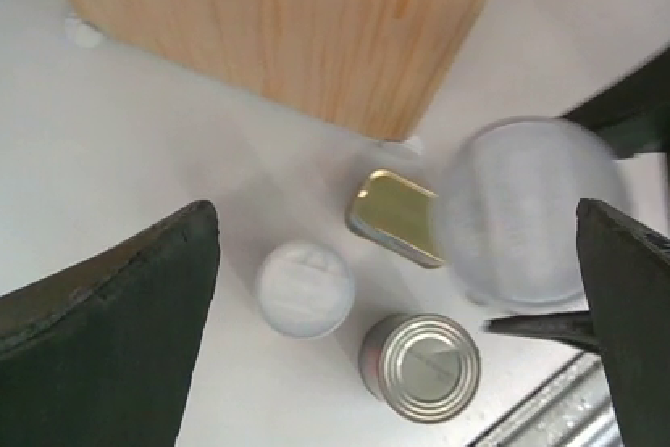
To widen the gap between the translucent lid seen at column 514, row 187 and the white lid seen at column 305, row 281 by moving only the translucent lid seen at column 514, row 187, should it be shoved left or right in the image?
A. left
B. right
B
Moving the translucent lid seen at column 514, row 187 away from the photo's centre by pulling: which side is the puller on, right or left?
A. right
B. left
A
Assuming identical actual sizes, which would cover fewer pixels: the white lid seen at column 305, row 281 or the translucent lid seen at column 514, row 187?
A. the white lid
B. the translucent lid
A
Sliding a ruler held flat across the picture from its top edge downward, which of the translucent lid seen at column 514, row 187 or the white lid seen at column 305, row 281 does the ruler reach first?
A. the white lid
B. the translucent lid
B
